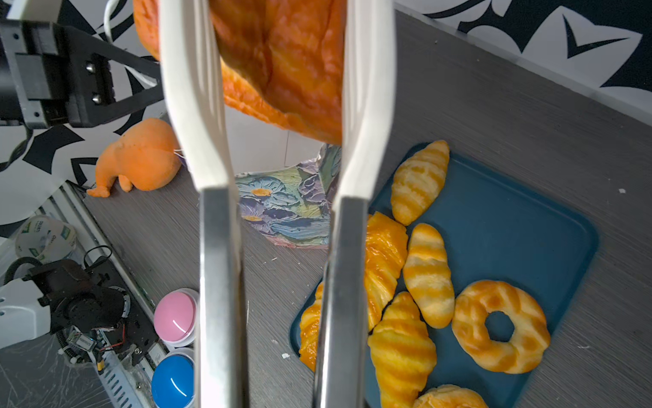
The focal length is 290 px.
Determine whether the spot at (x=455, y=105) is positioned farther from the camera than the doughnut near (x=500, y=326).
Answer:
yes
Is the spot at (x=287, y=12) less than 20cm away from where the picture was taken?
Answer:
yes
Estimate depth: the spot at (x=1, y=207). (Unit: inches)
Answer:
19.1in
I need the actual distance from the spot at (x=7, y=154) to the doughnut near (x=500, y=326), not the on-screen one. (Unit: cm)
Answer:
84.8cm
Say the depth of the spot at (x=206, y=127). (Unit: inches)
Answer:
2.4in
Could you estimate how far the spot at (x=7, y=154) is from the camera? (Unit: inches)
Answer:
17.9in
